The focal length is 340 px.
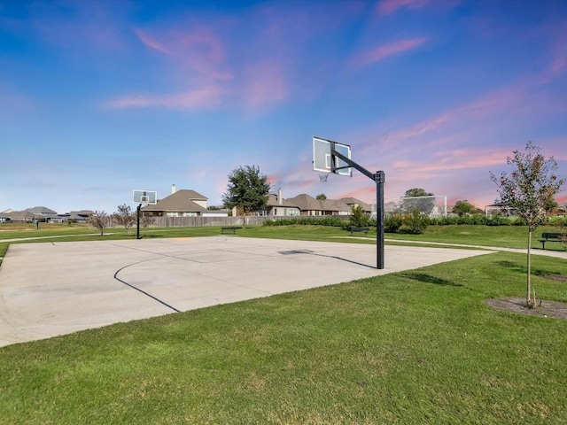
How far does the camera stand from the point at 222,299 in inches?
259

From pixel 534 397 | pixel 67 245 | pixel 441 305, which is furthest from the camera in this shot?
pixel 67 245

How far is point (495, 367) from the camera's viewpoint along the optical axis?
139 inches

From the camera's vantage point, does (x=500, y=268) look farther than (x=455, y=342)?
Yes

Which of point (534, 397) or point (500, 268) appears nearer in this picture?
point (534, 397)

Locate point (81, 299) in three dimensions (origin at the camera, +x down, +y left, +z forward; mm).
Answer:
(1716, 3964, 6613)

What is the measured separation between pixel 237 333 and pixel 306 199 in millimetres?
74993

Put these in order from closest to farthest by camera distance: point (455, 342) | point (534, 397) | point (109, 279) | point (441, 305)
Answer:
point (534, 397) → point (455, 342) → point (441, 305) → point (109, 279)

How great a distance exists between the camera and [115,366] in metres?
3.62

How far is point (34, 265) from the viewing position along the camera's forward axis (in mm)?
11438

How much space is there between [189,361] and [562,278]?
9230mm

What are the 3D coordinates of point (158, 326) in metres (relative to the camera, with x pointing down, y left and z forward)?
(1.65, 1.82, 4.89)

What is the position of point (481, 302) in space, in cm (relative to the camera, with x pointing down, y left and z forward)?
(162, -357, 605)

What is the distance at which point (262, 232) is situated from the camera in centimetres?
3597

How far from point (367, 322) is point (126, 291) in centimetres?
520

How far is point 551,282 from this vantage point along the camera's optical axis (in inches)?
310

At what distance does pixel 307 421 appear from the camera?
2.68 meters

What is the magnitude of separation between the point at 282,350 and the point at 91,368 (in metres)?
2.07

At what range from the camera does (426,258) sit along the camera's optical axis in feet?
40.9

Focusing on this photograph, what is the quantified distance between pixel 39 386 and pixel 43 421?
668mm

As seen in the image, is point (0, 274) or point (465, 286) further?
point (0, 274)

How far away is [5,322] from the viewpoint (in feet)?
17.3

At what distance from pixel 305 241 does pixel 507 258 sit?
12610 mm
